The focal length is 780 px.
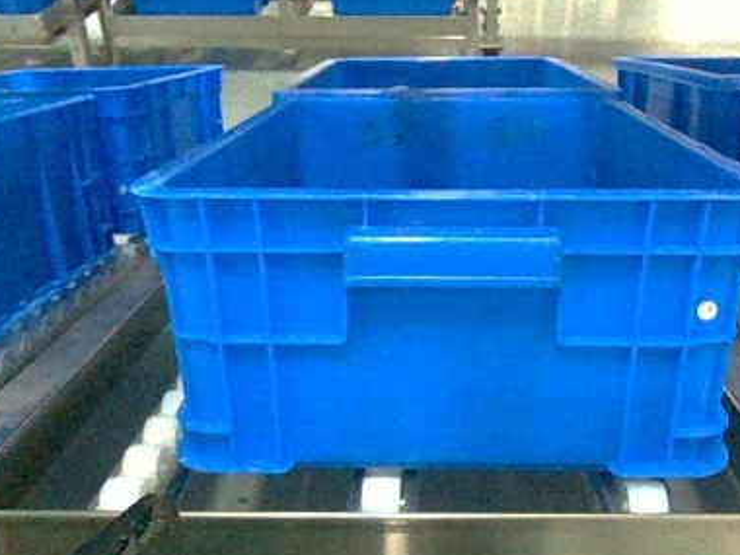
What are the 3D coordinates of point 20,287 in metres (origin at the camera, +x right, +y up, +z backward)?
(-0.293, -0.010, -0.677)

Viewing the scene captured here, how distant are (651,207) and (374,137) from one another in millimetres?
453

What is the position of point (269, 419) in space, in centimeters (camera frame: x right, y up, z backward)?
(-5.4, -7.8, -42.5)

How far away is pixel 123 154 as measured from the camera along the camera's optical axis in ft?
2.81

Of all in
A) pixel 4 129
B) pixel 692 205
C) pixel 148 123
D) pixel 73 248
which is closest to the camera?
pixel 692 205

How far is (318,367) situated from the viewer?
415 mm

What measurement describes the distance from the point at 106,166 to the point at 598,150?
0.50m

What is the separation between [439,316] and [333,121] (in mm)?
432

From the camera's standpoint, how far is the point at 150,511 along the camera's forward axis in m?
0.09

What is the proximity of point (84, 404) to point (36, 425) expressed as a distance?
0.181 feet

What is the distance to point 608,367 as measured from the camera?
407mm

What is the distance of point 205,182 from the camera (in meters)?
0.48

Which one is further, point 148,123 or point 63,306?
point 148,123

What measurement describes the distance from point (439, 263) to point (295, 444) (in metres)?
0.14

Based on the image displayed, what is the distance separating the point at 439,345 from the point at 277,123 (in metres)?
0.37

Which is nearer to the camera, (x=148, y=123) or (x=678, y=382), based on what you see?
(x=678, y=382)

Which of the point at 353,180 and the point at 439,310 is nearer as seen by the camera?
the point at 439,310

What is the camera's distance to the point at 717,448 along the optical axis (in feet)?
1.34

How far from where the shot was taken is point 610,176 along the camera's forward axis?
71.7 cm

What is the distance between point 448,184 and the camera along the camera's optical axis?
2.622 feet

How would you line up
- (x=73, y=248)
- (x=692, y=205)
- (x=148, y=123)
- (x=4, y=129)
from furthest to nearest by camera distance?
1. (x=148, y=123)
2. (x=73, y=248)
3. (x=4, y=129)
4. (x=692, y=205)

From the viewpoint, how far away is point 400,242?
36.9cm

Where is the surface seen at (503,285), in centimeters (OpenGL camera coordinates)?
(6.4, -0.4, -36.9)
